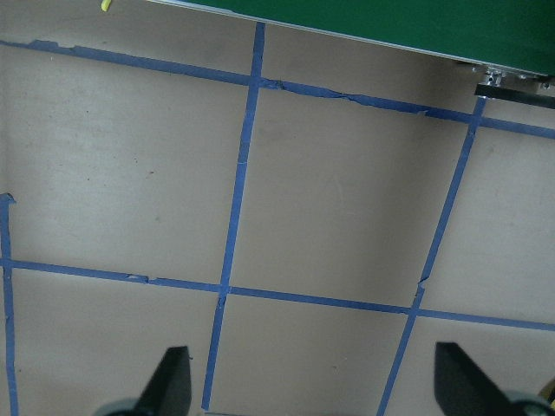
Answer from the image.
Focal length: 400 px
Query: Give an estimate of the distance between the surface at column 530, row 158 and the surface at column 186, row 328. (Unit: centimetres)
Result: It's about 45.0 centimetres.
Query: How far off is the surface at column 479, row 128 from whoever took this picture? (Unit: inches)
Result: Somewhere near 17.1 inches.
